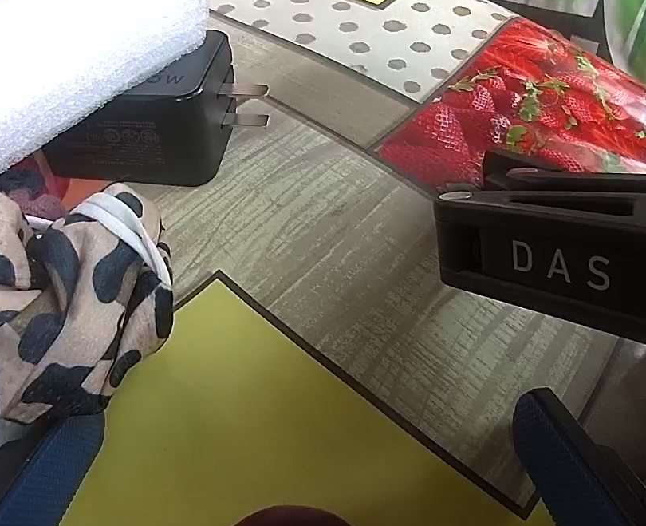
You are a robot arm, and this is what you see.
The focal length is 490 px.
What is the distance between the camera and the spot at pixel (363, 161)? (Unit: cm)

Roughly 16.0 centimeters.

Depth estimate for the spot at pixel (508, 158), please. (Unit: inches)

Depth: 5.4 inches.

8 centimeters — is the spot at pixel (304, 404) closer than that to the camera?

no

